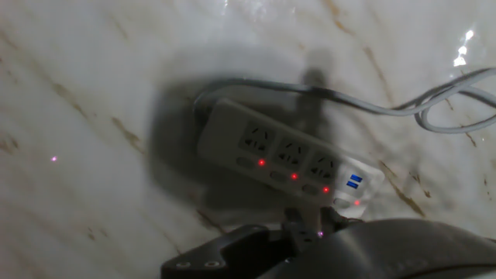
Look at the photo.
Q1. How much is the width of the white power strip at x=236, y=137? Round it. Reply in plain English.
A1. Somewhere near 7 centimeters.

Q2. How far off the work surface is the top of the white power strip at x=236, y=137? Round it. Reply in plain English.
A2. Its top is 3 centimeters up.

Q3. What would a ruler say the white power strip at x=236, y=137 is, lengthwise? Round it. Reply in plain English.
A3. About 21 centimeters, I think.

